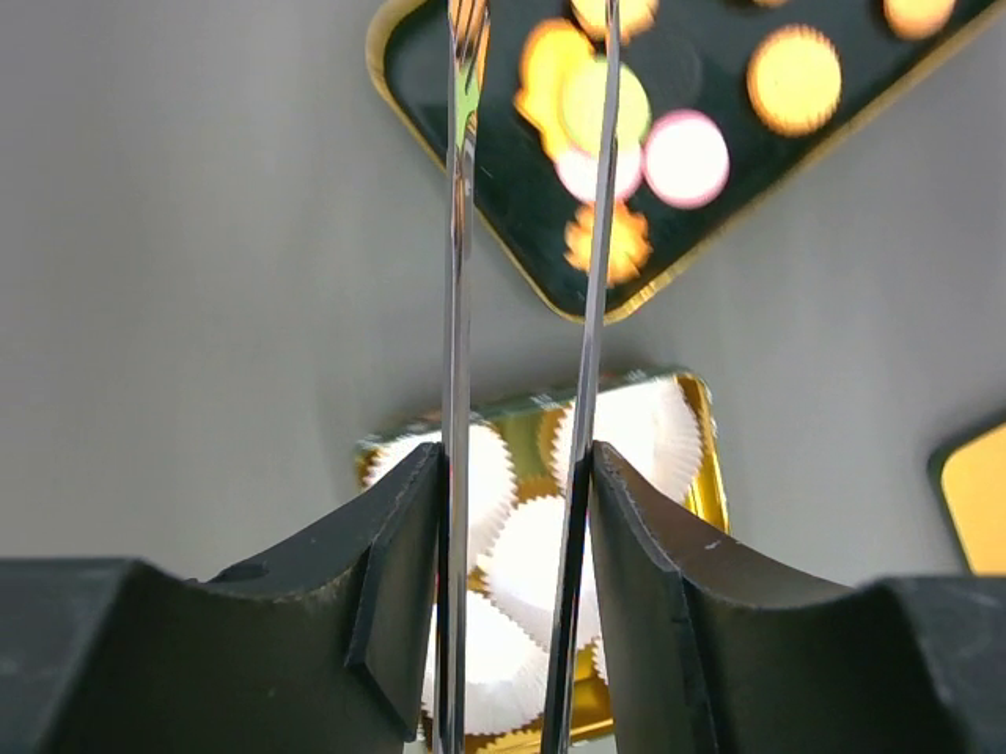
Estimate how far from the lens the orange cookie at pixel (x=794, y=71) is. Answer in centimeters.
31.2
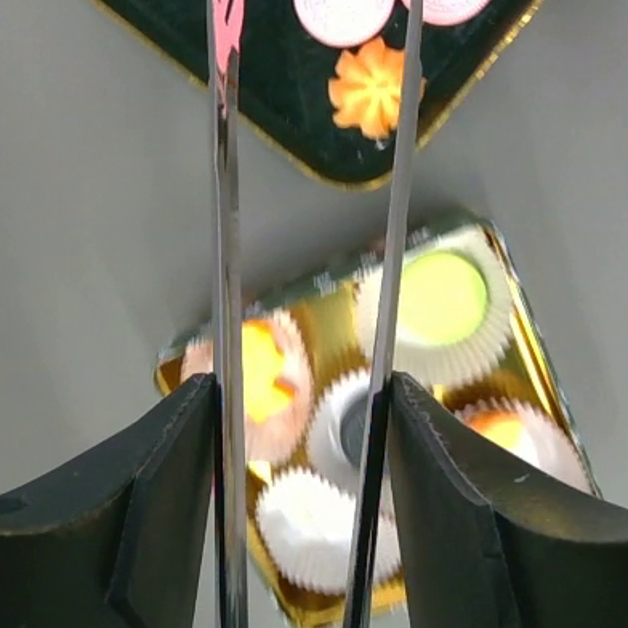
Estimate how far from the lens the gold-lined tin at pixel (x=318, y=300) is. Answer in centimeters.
29.6
